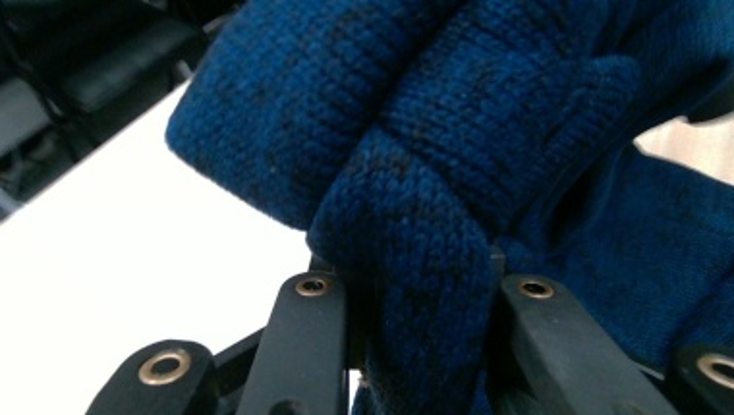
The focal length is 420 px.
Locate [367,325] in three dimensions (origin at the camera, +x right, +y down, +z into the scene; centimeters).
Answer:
(0.0, 2.2, 7.9)

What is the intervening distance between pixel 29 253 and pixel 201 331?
18.4 cm

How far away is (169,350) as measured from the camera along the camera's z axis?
61 mm

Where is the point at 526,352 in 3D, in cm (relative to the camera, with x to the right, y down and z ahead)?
(2.4, 2.2, 6.3)

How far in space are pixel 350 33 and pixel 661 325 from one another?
0.596ft

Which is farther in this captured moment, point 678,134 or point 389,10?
point 678,134

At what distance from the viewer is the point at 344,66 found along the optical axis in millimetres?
67

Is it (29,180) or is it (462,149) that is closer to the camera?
(462,149)

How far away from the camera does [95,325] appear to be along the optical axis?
0.800 feet

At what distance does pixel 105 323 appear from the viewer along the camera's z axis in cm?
24.3

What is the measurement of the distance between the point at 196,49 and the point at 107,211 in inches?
41.67

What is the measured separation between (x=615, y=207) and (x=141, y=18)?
149.1 centimetres

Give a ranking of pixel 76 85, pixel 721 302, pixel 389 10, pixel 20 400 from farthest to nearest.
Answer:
pixel 76 85 → pixel 20 400 → pixel 721 302 → pixel 389 10

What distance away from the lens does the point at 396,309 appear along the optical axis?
7.2 cm

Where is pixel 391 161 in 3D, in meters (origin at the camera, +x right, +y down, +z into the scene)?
(0.004, -0.008, 0.068)

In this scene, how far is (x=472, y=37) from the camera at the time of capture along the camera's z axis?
0.068m

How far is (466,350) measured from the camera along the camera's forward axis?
7.2 centimetres

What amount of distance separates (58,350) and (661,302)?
1.016 feet

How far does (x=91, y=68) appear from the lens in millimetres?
1137

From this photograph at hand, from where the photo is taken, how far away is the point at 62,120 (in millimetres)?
1154

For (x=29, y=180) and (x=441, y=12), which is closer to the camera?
(x=441, y=12)

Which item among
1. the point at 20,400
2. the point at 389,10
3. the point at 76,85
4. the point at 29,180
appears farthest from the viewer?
the point at 29,180

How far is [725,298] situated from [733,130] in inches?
4.59
